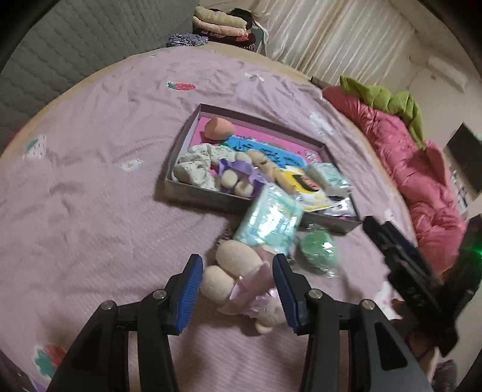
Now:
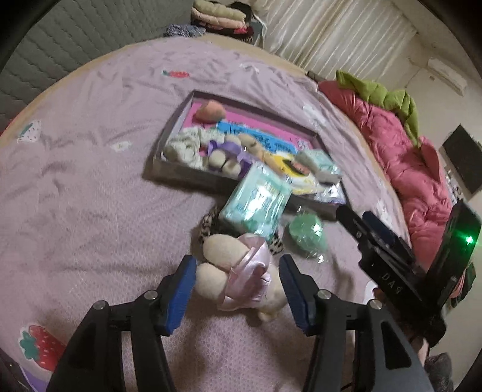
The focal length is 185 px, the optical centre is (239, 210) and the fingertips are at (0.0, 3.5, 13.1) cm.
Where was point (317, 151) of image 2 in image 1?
[325, 164]
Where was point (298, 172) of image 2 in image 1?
[309, 188]
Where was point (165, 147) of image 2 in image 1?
[175, 167]
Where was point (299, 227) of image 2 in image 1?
[310, 245]
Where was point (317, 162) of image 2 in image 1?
[326, 177]
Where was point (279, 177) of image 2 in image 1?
[291, 197]
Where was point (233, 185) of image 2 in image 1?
[246, 206]
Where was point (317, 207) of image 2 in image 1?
[328, 222]
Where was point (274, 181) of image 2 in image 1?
[286, 202]
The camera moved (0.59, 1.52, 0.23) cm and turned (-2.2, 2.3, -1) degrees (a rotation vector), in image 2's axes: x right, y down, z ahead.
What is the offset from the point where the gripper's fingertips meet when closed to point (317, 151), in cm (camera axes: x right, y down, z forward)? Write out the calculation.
Match in image 1: (325, 164)
Lens distortion: too large to triangulate
Estimated depth ≈ 29.7 cm
Right of the camera ≈ 13.9 cm
Down from the camera ≈ -10.5 cm
From the fingertips = (right, down, depth) - fingertips = (13.9, -10.5, 29.7) - (0.0, 3.5, 13.1) = (13.9, -14.0, 16.6) cm
Is that point where the fingertips would close? no
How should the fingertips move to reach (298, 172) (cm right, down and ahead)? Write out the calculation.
Match in image 1: (309, 188)
Lens distortion: too large to triangulate
Estimated depth ≈ 26.4 cm
Right of the camera ≈ 9.0 cm
Down from the camera ≈ -5.8 cm
From the fingertips = (right, down, depth) - fingertips = (9.0, -5.8, 26.4) - (0.0, 3.5, 13.1) = (9.0, -9.3, 13.3) cm
Is that point where the fingertips would close? no
